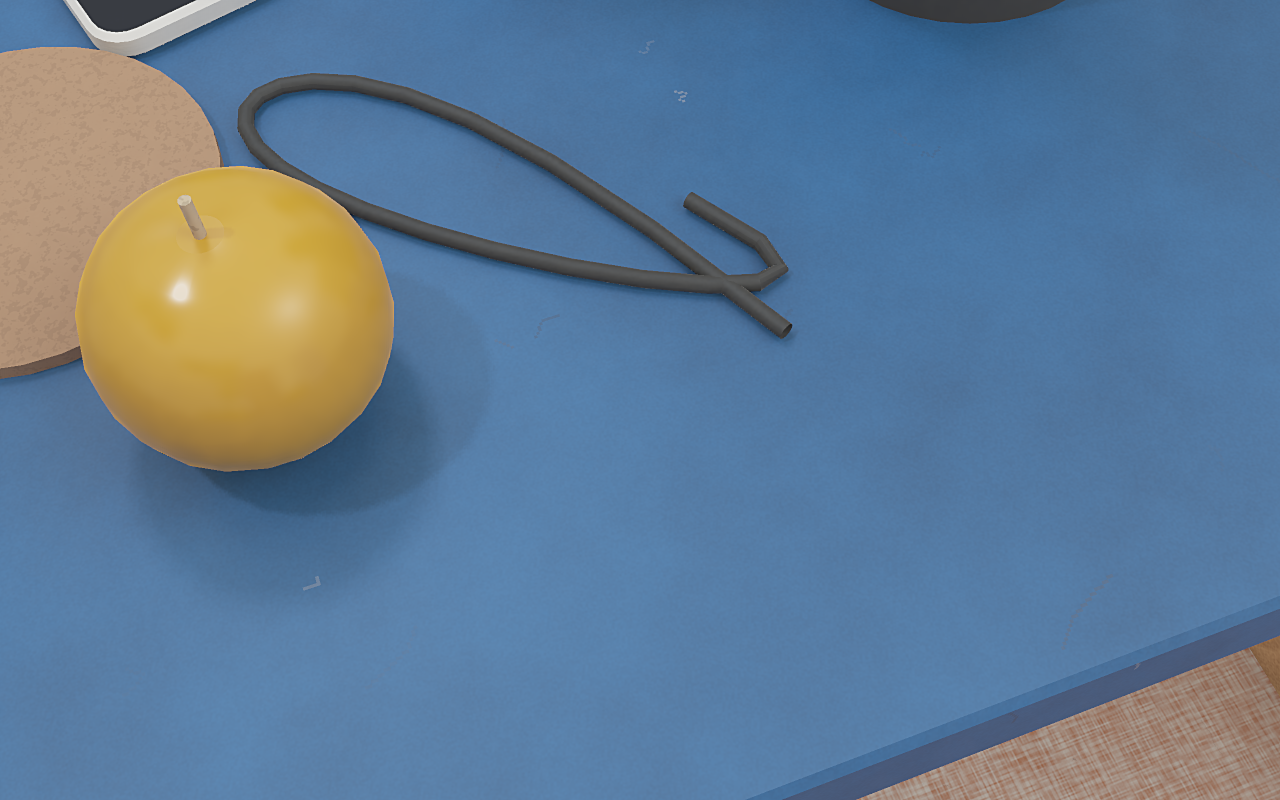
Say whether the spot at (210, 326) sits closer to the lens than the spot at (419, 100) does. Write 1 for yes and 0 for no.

1

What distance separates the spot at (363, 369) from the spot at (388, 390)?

0.035m

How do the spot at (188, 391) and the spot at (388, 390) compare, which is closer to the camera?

the spot at (188, 391)

